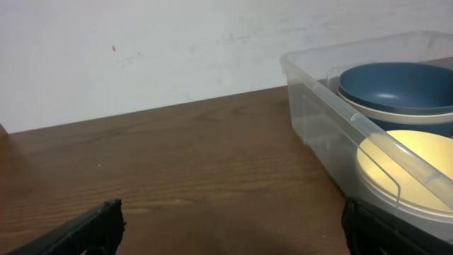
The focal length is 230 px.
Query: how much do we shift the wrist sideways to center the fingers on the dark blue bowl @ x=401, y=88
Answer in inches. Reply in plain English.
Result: Laterally, the dark blue bowl @ x=401, y=88 lies away from the gripper tips by 11.7 inches right.
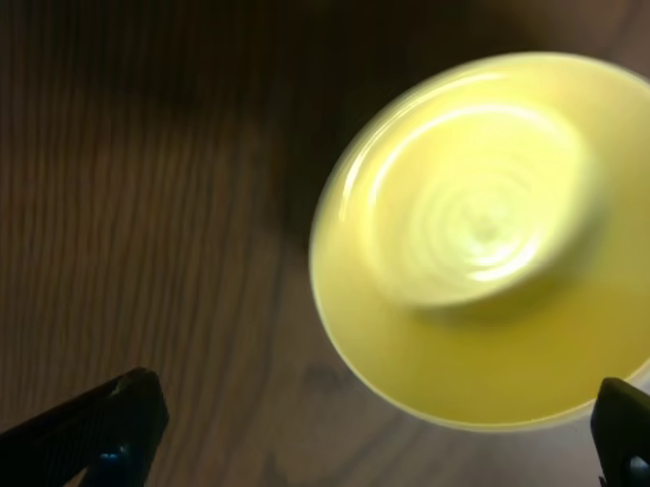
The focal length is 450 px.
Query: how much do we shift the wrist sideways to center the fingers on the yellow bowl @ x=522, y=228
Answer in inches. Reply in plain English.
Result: Laterally, the yellow bowl @ x=522, y=228 lies away from the gripper tips by 2.2 inches right.
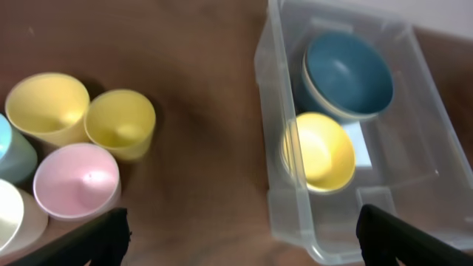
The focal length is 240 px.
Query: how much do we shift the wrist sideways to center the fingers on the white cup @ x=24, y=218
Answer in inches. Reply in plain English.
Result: Laterally, the white cup @ x=24, y=218 lies away from the gripper tips by 7.9 inches left.
